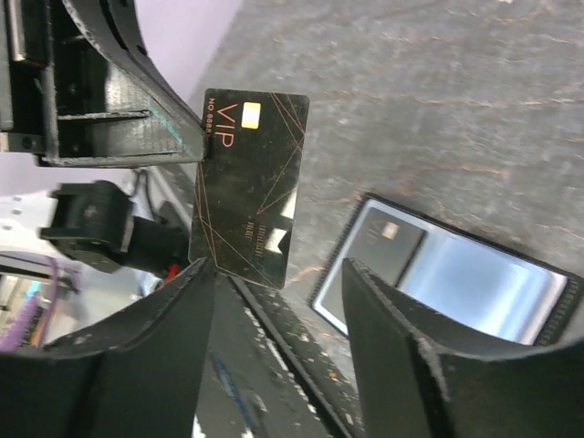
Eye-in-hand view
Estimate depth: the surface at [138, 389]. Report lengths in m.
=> 0.070
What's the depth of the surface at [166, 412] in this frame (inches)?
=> 3.4
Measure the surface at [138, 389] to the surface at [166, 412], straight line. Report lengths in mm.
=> 21
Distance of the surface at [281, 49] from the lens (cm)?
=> 49.0
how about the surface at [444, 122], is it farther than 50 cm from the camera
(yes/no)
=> No
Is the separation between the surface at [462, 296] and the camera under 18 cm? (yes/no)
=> No
